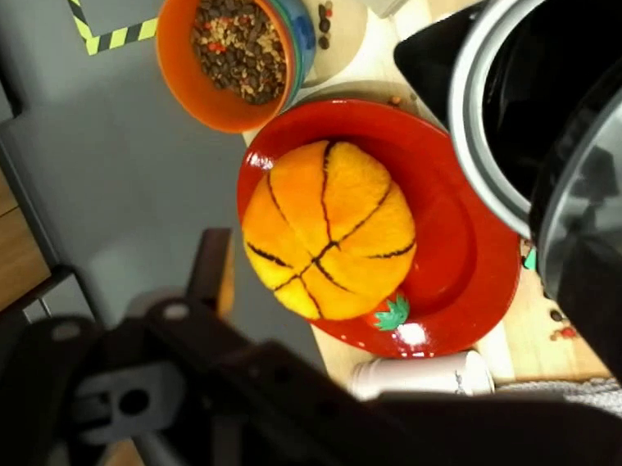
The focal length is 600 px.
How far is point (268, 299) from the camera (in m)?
2.09
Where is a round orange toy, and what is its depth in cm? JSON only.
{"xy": [329, 224], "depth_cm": 43.9}
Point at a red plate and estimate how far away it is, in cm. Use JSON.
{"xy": [460, 282], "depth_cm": 50.8}
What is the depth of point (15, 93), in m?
2.26
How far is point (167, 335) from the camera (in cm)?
10.6
